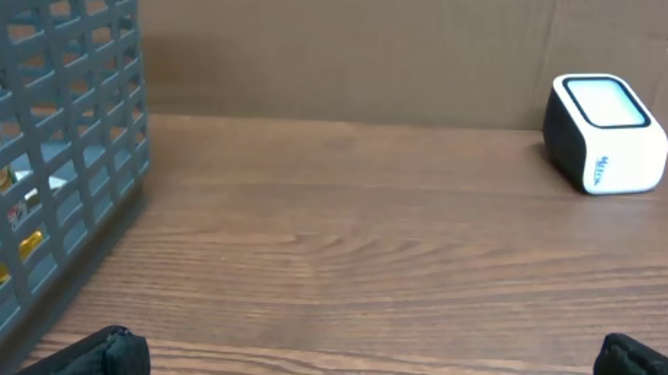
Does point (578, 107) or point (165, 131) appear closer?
point (578, 107)

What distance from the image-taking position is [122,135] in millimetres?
372

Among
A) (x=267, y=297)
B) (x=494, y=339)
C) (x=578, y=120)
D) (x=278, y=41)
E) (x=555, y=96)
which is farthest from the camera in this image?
(x=278, y=41)

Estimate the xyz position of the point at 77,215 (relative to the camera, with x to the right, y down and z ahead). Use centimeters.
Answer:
(-16.7, 1.8, 31.9)

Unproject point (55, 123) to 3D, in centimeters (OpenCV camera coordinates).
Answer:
(-16.2, -3.7, 28.5)

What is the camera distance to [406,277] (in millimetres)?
361

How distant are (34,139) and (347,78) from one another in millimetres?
407

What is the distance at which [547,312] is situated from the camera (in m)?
0.325

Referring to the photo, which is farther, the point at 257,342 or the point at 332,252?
the point at 332,252

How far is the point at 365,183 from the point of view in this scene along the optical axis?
48.5 cm

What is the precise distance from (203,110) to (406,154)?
0.984ft

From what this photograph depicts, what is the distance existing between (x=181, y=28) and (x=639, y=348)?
0.636 metres

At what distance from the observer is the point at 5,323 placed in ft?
0.847

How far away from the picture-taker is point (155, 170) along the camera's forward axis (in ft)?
1.688

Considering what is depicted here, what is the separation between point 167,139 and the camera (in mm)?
580

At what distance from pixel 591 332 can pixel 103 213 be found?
0.356 metres

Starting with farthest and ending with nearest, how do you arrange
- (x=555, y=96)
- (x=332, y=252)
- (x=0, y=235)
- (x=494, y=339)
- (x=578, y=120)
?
1. (x=555, y=96)
2. (x=578, y=120)
3. (x=332, y=252)
4. (x=494, y=339)
5. (x=0, y=235)

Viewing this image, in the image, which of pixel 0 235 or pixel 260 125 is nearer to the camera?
pixel 0 235

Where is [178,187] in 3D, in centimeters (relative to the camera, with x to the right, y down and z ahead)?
(-15.4, 0.0, 48.3)

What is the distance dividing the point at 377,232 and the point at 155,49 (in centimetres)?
41.7

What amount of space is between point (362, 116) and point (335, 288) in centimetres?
33.2

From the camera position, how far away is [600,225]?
0.415 metres

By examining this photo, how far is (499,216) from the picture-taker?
43.1cm
